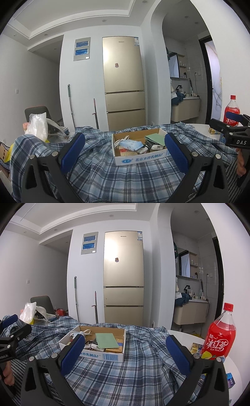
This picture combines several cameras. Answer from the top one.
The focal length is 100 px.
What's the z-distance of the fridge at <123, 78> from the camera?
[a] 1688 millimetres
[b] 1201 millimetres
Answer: [b] 1201 millimetres
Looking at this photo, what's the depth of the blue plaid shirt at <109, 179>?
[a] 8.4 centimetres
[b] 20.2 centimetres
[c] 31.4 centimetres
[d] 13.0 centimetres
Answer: [b] 20.2 centimetres
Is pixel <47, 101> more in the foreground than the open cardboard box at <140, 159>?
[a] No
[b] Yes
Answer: [a] No
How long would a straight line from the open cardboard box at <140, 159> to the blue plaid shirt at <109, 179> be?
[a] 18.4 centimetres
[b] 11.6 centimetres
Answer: [b] 11.6 centimetres
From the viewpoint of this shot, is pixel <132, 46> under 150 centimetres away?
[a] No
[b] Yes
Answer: [b] Yes
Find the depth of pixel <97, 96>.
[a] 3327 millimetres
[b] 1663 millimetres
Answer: [b] 1663 millimetres
